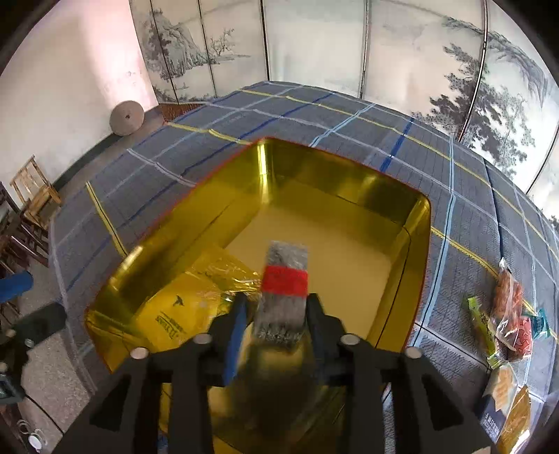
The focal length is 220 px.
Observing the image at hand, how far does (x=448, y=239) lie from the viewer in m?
0.177

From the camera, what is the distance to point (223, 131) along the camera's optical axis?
32.0 cm

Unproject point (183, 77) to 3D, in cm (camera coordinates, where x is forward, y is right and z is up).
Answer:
(118.7, -71.1, 127.0)

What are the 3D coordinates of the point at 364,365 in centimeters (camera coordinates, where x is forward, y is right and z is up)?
(6.1, 3.1, -4.3)

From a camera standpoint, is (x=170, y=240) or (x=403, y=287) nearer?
(x=403, y=287)

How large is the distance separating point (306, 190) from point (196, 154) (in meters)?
0.179

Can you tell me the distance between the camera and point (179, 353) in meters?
0.067

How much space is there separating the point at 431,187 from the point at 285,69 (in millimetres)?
1017

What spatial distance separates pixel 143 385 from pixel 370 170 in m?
0.204

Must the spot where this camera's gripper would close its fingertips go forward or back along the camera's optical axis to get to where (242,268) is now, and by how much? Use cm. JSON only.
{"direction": "forward", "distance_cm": 3.5}

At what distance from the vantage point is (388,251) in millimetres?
175

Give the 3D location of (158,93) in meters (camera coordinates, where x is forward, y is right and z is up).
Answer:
(1.470, -1.124, 1.432)

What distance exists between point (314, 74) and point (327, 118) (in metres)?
0.747

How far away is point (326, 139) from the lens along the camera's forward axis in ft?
0.941

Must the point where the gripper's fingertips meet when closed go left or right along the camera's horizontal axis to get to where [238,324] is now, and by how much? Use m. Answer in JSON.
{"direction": "left", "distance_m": 0.018}

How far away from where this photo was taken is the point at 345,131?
30.4 cm

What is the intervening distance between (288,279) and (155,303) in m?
0.102

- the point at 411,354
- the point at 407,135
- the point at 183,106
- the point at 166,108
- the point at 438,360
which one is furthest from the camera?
the point at 166,108

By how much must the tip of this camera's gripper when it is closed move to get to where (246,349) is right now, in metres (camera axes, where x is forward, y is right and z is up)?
(0.008, -0.022, -0.040)

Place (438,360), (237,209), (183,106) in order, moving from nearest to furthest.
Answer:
(438,360) < (237,209) < (183,106)

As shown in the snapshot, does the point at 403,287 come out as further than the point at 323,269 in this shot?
No

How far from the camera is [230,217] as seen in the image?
0.204m

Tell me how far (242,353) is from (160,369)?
8.3 centimetres

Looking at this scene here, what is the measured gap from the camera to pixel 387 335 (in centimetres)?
11.8

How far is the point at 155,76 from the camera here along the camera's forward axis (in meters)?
1.296

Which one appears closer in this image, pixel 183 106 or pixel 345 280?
pixel 345 280

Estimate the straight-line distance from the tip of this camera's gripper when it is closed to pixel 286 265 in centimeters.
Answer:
2.3
